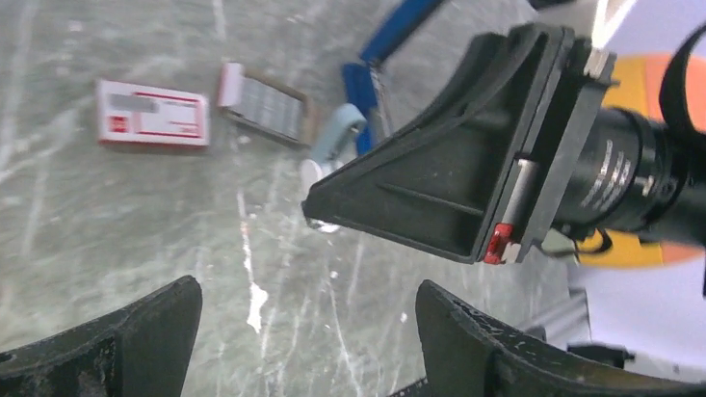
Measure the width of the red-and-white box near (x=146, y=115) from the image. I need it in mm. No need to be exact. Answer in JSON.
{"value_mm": 37}

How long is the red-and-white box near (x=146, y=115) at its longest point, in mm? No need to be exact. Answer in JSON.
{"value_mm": 69}

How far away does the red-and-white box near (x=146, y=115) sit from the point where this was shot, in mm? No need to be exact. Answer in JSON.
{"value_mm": 267}

